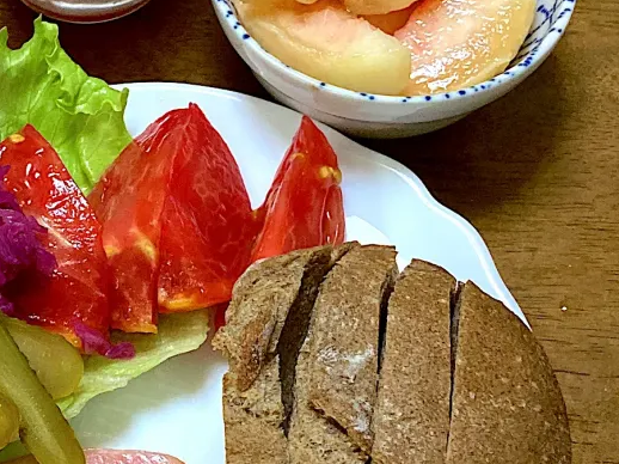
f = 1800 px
Before I do anything, I need to know how wide the red tomato wedge seen at (62,238) is.
Answer:
Approx. 3.1 centimeters.
How long is the red tomato wedge seen at (62,238) physically?
Answer:
Approx. 6.3 centimeters.
Tell which is farther away: the sliced rye bread seen at (409,462) or the peach slice seen at (331,46).
Answer:
The peach slice.
